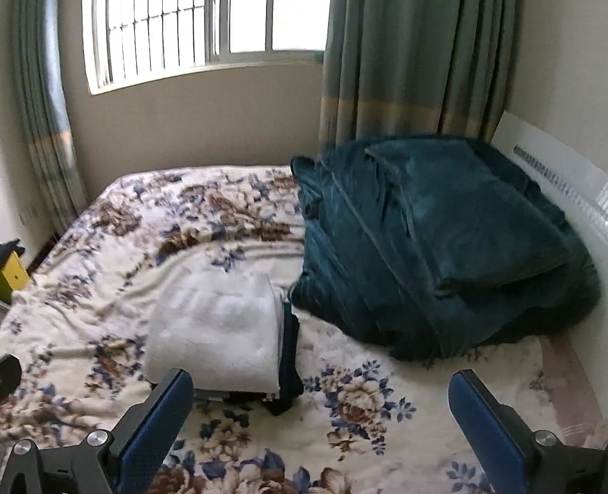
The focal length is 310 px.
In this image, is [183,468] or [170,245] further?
[170,245]

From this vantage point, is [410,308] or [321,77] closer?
[410,308]

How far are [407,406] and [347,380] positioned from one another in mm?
134

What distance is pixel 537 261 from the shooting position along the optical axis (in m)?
0.566

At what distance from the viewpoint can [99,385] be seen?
1.681 feet

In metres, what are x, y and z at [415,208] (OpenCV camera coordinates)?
(0.285, -0.105, 0.760)

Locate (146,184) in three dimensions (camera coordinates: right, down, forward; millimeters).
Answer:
(-718, -304, 1273)

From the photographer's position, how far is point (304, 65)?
1.319 metres

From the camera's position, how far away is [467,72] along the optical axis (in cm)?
117.3

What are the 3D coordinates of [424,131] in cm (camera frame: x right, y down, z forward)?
(58.1, -58.8, 137.8)

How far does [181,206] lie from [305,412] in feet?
2.841

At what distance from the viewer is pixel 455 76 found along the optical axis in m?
1.181

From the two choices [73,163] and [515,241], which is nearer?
[515,241]

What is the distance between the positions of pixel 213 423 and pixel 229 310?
21.8cm

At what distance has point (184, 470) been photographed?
0.405m

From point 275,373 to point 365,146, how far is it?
879 millimetres

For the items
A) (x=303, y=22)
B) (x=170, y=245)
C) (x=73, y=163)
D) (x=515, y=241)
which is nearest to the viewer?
(x=515, y=241)

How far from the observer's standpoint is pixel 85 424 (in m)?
0.433

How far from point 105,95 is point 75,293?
4.567ft

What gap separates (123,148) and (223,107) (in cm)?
73.4

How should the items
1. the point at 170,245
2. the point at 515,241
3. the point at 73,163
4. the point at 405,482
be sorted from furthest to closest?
the point at 73,163, the point at 170,245, the point at 515,241, the point at 405,482

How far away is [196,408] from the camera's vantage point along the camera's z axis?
0.507m

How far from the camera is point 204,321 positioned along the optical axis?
524 mm
